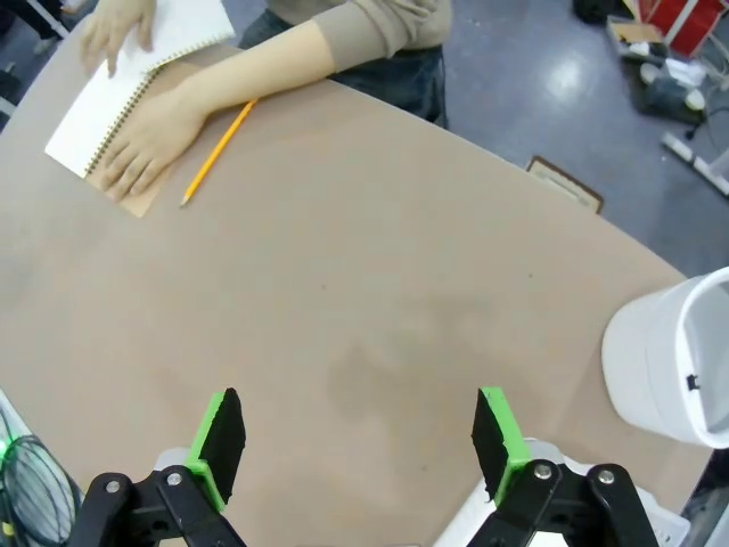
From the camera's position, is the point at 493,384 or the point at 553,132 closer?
the point at 493,384

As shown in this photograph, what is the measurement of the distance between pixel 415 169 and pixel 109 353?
403mm

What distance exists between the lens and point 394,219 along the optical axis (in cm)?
40.5

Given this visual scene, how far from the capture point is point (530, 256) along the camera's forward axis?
0.383m

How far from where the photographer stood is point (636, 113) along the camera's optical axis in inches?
52.02

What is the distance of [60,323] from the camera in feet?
1.420

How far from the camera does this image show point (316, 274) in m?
0.404

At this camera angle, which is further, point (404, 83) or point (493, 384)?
point (404, 83)

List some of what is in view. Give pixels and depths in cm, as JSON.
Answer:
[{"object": "orange pencil", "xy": [219, 149], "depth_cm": 43.5}, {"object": "white cylindrical bin", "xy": [673, 358], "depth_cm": 23.1}]

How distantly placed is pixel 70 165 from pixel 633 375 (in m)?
0.715

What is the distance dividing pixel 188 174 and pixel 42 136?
1.141 ft

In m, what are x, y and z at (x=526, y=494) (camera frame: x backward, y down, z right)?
(-0.081, 0.048, 0.037)

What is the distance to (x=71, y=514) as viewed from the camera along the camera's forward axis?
0.528 meters

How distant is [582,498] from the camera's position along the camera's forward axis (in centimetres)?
8.2

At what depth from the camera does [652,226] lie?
1.238 metres

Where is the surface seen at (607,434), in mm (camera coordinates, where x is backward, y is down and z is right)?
(-343, 151, 240)

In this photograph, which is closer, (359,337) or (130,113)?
(359,337)

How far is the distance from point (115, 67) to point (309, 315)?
456mm
